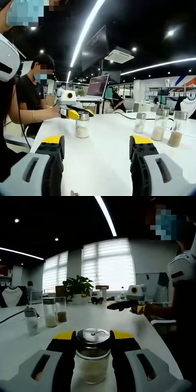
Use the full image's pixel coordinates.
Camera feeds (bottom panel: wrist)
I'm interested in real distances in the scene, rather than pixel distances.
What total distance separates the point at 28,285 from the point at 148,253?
386.2 cm

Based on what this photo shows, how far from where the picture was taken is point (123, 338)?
81 mm

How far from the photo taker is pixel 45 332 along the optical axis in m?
0.25

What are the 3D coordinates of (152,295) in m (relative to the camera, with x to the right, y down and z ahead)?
(1.358, 0.049, 1.831)

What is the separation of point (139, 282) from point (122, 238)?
5.203 ft

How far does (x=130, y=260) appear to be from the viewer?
228.8 centimetres

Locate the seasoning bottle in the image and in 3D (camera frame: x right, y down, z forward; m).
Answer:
(92, 355), at (-0.005, 0.069, 0.079)

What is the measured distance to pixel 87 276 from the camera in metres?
2.79

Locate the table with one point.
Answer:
(5, 339)

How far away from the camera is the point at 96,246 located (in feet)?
8.75

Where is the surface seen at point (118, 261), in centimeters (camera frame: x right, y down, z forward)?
(61.7, -96.3, 242.3)

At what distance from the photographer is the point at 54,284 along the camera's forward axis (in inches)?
131.21

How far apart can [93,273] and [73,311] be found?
2.23m

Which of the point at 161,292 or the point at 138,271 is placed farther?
the point at 138,271

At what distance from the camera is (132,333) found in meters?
0.25

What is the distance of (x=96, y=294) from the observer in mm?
2061

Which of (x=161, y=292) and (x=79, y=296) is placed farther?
(x=161, y=292)

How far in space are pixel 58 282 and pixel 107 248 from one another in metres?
2.29
